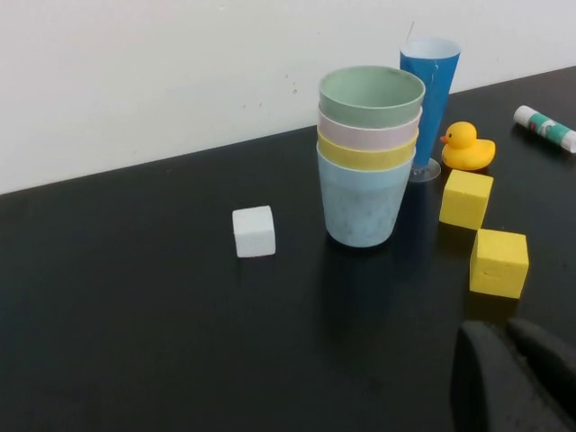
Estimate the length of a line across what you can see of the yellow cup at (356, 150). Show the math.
Actual size ≈ 7.4 cm
Opposite edges: (319, 150), (413, 151)
Apparent size = √((413 − 319)² + (151 − 150)²) = 94 px
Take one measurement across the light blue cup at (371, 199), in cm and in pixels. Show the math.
Actual size ≈ 6.7 cm
Opposite edges: (322, 195), (400, 202)
Apparent size = √((400 − 322)² + (202 − 195)²) = 78 px
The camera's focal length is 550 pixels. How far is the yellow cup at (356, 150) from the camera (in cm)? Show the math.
Distance = focal length × actual size ÷ apparent size = 550 × 7.4 ÷ 94 = 43.3 cm
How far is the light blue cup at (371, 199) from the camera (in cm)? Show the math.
Distance = focal length × actual size ÷ apparent size = 550 × 6.7 ÷ 78 = 47.2 cm
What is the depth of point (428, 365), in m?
0.378
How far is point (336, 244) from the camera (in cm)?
49.2
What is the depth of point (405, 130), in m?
0.406
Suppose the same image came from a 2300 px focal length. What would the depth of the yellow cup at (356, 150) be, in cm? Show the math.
Distance = focal length × actual size ÷ apparent size = 2300 × 7.4 ÷ 94 = 181.1 cm
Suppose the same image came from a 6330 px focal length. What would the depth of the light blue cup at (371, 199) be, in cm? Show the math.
Distance = focal length × actual size ÷ apparent size = 6330 × 6.7 ÷ 78 = 543.7 cm
